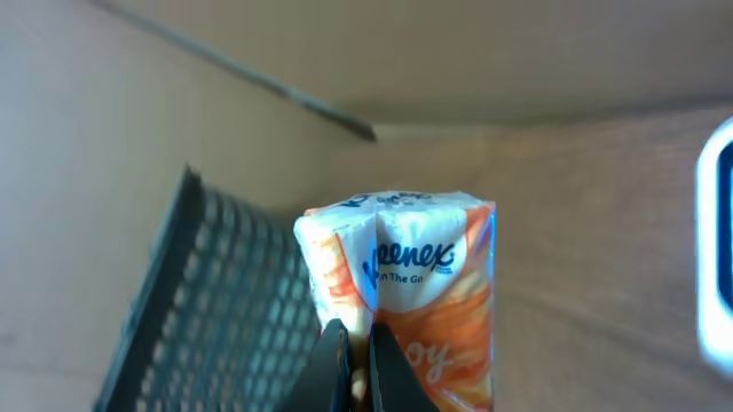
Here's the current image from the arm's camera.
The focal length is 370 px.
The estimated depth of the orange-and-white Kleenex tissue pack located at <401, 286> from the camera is 4 inches.
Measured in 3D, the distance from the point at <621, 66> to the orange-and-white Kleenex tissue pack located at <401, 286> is 10 inches.
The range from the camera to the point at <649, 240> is 10 inches.
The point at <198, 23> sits 24 inches from the camera.
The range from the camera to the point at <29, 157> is 27 inches.
